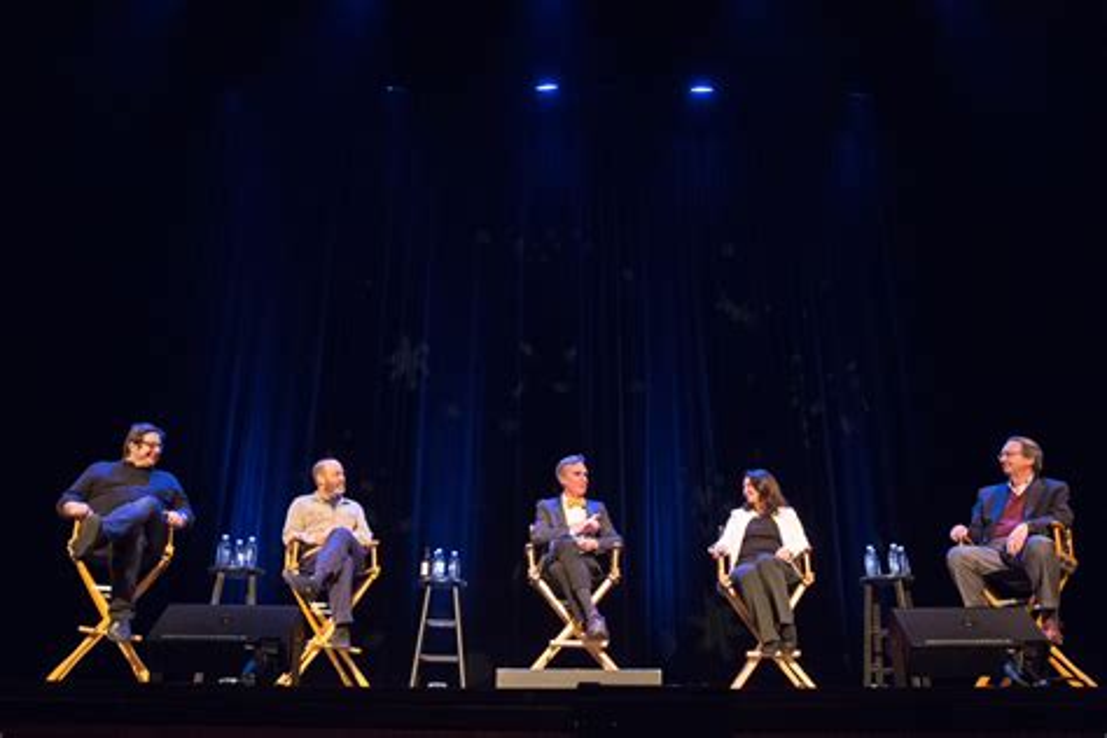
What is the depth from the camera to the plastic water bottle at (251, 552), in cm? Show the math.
Edges: (251, 535), (251, 570)
Actual size across the line of sight ~ 17.5 cm
Apparent size = 570 - 535 = 35 px
Focal length ~ 1040 px
Depth = focal length * actual size / apparent size = 1040 * 17.5 / 35 = 520.0 cm
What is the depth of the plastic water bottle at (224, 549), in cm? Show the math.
Edges: (223, 533), (223, 570)
Actual size across the line of sight ~ 18.0 cm
Apparent size = 570 - 533 = 37 px
Depth = focal length * actual size / apparent size = 1040 * 18.0 / 37 = 505.9 cm
